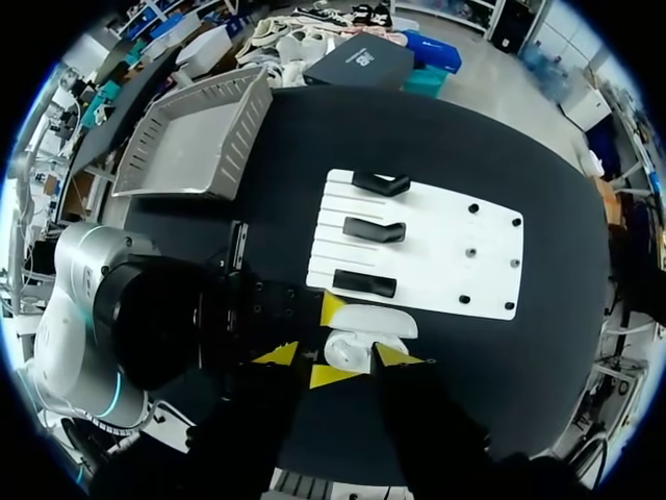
[request] Let me know the depth of the spot at (348, 240). Give it in metres.
[reply] Roughly 0.267 metres
[request] Depth estimate for the spot at (479, 171), please. Give it in metres.
[reply] Roughly 0.260 metres
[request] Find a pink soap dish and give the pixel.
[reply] Pink soap dish not visible
[request] Seen from the camera, which is farther off, the case @ (354, 346) or the spot at (281, 163)?
[reply] The spot at (281, 163)
